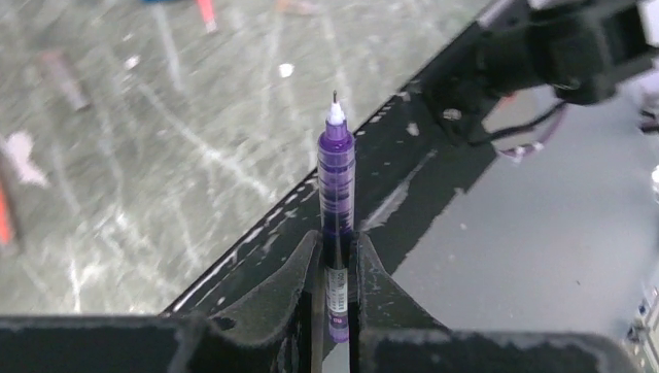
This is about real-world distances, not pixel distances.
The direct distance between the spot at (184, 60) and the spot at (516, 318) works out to 420mm.
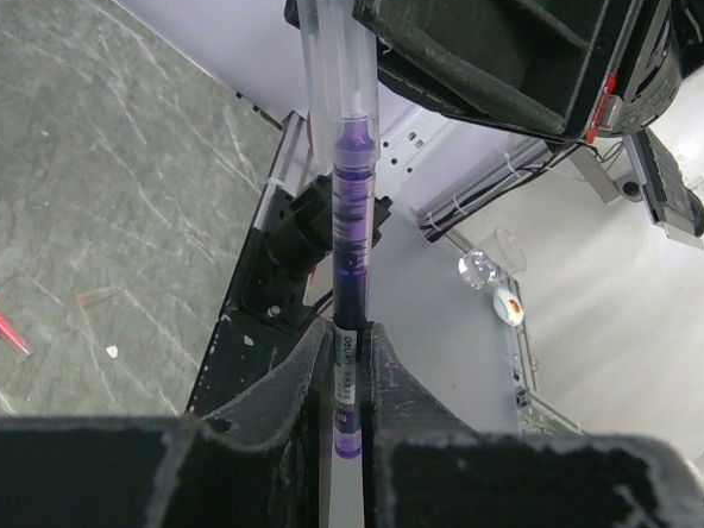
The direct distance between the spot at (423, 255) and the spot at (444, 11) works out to 742mm.
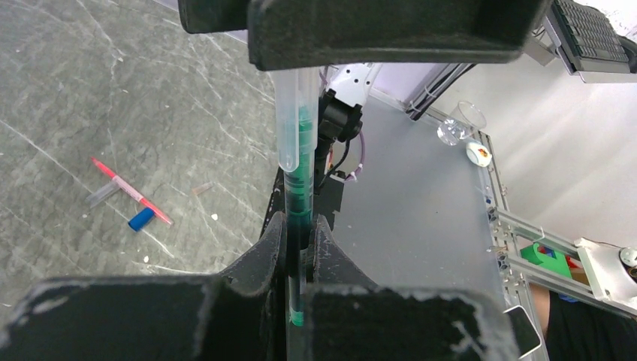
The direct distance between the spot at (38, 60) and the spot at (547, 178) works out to 1624mm.
